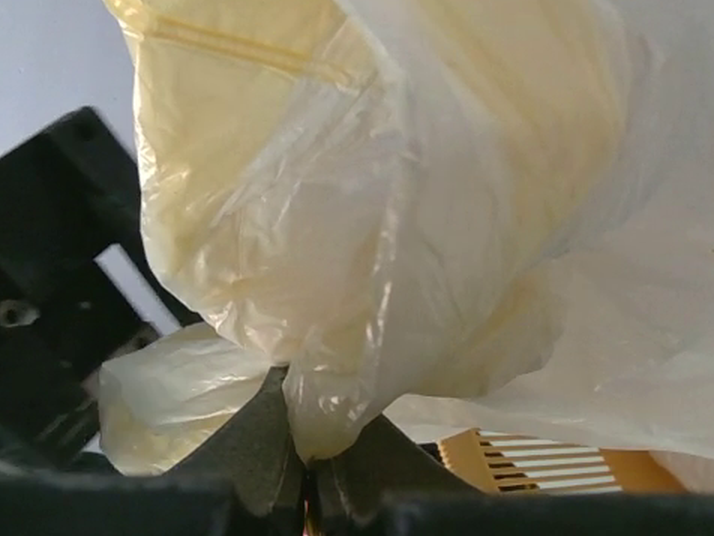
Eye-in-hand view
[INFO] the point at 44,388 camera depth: 20.1 cm
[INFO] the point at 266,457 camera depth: 8.0 cm
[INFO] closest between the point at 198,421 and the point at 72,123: the point at 198,421
